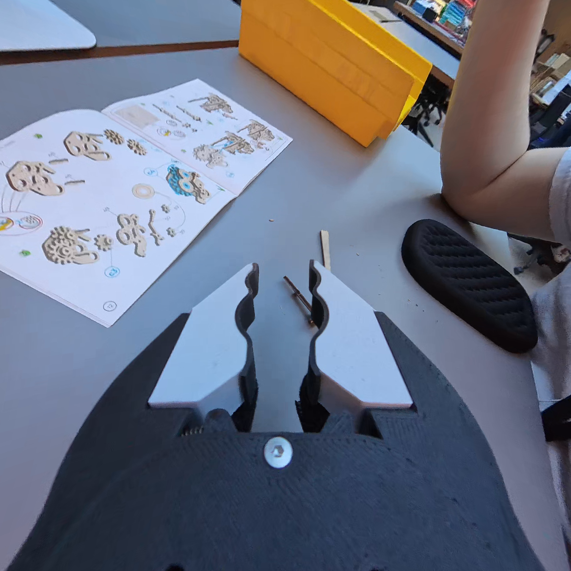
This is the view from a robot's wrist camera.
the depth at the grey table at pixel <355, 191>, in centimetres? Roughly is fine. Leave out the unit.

32

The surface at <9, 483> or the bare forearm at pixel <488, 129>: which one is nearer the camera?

surface at <9, 483>

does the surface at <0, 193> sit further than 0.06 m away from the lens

Yes

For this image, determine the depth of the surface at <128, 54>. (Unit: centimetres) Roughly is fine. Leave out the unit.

28

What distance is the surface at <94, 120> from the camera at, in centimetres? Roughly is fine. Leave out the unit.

20

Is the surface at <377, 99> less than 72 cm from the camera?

Yes

